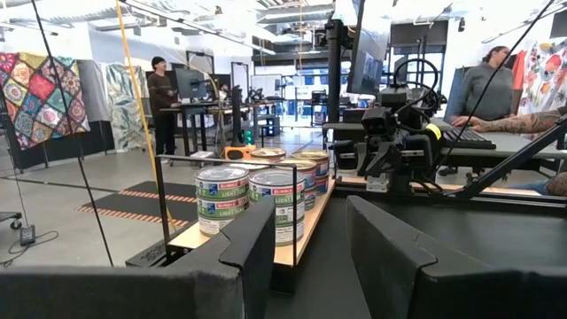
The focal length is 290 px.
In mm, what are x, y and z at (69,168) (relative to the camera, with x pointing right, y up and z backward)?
(-3465, -98, -4554)

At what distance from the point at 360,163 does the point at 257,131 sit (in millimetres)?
4707

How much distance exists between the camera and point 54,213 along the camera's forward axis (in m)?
2.85

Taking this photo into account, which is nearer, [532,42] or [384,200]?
[384,200]

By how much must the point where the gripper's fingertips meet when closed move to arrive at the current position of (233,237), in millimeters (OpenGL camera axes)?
(-23, 0, 38)

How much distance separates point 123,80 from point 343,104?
558.8 cm

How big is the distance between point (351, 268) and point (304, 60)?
5449mm

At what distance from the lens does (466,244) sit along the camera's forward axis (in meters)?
0.49

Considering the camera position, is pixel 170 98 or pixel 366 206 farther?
pixel 170 98

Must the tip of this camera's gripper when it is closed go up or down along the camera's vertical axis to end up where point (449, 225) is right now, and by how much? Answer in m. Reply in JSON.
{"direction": "down", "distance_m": 0.105}

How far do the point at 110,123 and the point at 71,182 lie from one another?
191.0cm

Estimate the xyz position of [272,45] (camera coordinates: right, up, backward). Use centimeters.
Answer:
(-26.3, 227.1, -556.4)

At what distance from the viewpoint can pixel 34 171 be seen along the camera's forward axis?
4.42 m

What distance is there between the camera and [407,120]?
1.994ft

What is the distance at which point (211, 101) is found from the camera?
456.9 centimetres

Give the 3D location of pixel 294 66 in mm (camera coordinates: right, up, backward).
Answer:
(164, 1841, -5471)

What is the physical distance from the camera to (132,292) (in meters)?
0.04

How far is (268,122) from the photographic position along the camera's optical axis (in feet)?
17.53

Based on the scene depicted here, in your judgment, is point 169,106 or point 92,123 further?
point 92,123

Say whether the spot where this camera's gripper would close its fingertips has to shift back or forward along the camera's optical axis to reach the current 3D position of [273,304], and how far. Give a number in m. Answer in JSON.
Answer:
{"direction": "forward", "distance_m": 0.251}

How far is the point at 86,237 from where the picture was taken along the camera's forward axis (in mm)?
2365

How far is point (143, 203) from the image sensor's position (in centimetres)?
308.6

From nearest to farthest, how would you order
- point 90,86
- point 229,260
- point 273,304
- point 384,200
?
point 229,260
point 273,304
point 384,200
point 90,86

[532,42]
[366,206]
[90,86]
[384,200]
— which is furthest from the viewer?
[90,86]

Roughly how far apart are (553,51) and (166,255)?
16.212 feet

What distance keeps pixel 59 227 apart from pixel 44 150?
2.75 m

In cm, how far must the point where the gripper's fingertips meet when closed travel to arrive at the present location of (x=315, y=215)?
42.0
